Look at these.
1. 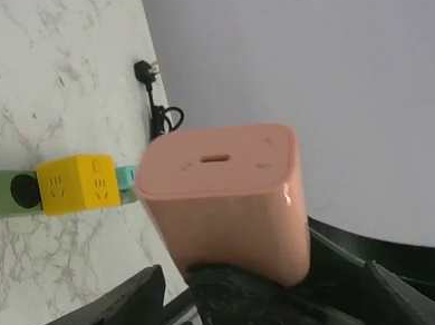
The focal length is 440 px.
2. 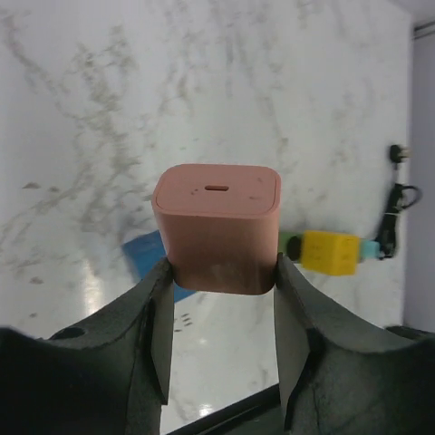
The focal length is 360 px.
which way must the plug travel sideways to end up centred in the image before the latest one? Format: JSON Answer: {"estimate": "right"}
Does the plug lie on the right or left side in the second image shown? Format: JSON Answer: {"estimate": "right"}
